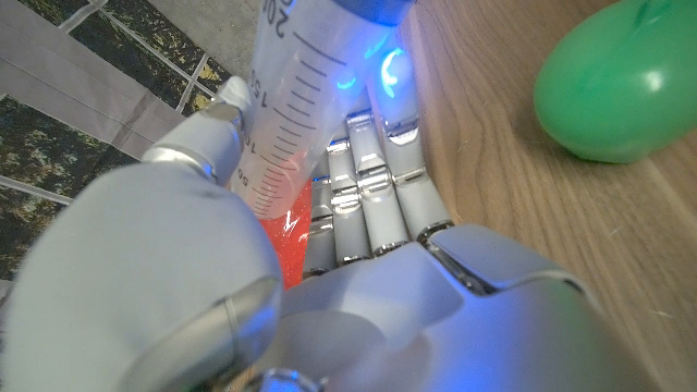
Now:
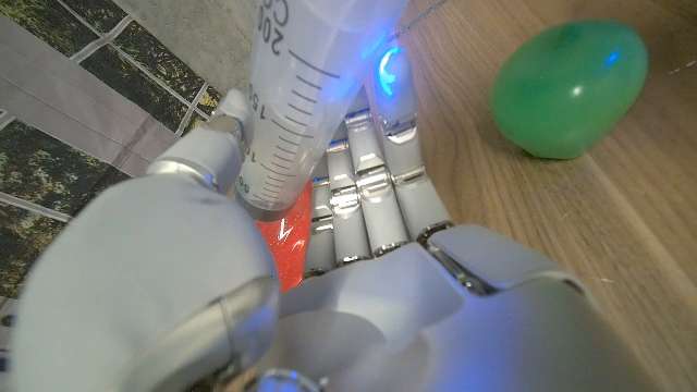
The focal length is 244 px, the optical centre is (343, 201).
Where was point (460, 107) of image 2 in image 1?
[488, 91]
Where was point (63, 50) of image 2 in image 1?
[51, 18]
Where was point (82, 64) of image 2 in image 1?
[72, 34]
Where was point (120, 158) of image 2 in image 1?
[119, 137]
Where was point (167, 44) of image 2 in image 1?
[162, 9]
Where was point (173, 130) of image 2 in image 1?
[173, 106]
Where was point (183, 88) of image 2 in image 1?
[182, 60]
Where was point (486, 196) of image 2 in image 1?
[517, 200]
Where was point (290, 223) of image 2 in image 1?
[297, 214]
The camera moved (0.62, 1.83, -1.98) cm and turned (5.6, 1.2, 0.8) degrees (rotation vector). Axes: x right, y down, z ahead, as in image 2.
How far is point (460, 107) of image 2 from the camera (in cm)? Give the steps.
Match in image 1: (488, 91)
Lens distortion: small, but non-square pixels can throw off triangulation
Depth ~ 26.0 cm
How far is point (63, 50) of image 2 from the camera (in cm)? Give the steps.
Match in image 1: (51, 18)
Lens distortion: small, but non-square pixels can throw off triangulation
Depth ~ 46.3 cm
